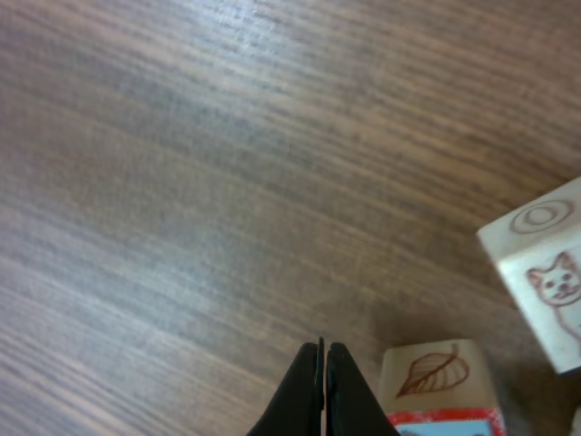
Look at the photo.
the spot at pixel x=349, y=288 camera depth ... 12.3 cm.
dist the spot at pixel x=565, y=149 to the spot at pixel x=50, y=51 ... 15.8 cm.
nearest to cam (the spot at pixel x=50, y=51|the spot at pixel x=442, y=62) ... The spot at pixel x=442, y=62.
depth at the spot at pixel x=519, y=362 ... 11.2 cm.
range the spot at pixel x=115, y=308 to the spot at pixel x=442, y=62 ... 13.9 cm.
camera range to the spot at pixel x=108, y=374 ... 16.2 cm.
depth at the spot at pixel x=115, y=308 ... 15.2 cm.
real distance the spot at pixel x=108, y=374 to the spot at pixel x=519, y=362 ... 15.1 cm.
